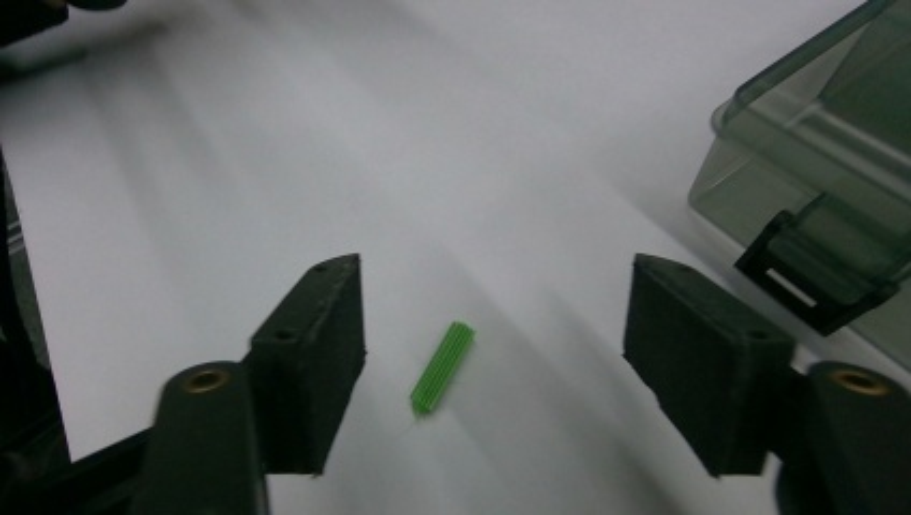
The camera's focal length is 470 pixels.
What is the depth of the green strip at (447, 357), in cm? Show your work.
Real size ~ 2.7 cm
Edge pixels: (416, 413), (467, 324)
Apparent size = sqrt((467 - 416)**2 + (413 - 324)**2) = 103 px
Distance from the camera = focal length * real size / apparent size = 470 * 2.7 / 103 = 12.3 cm
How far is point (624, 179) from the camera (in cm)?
15.0
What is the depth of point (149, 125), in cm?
19.1
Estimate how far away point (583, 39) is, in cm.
18.8
